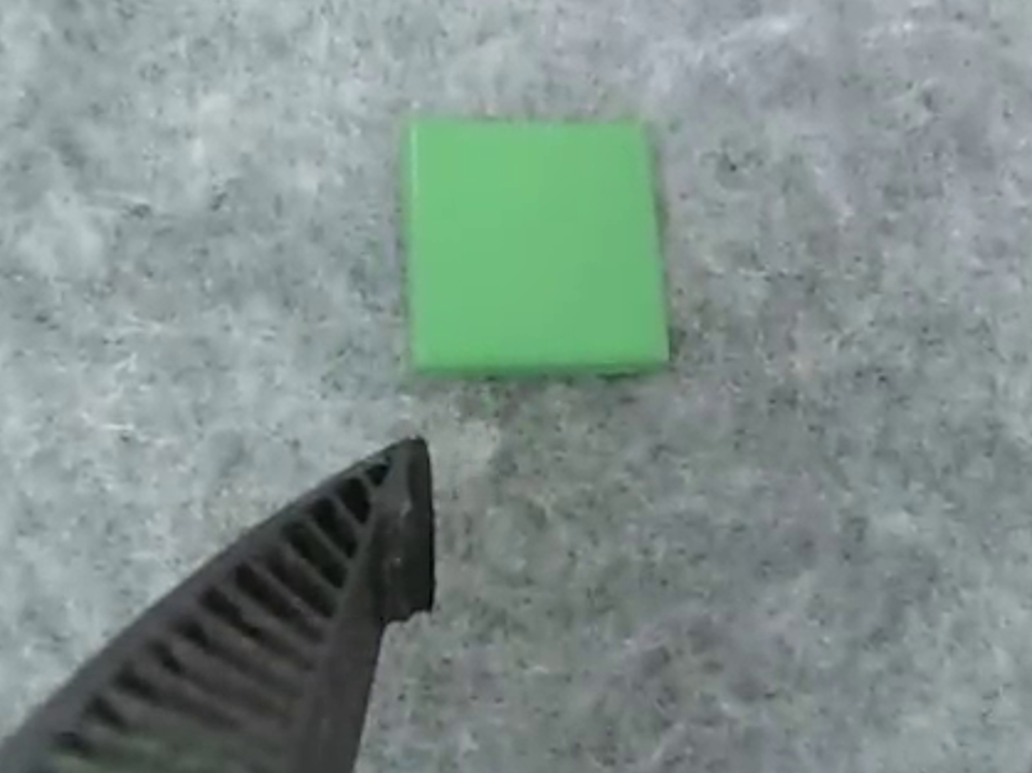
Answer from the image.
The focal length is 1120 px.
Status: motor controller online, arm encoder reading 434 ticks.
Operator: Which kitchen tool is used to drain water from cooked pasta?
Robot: A colander
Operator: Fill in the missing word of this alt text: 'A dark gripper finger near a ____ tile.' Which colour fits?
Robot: Green
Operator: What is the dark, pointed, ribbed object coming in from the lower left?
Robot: A gripper finger
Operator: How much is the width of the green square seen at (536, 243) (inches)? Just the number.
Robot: 1.4
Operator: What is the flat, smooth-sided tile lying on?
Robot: It is lying on a mottled grey, felt-like surface.
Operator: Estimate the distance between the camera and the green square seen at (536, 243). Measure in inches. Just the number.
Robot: 6.2
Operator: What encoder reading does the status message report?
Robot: The arm encoder reading is 434 ticks.
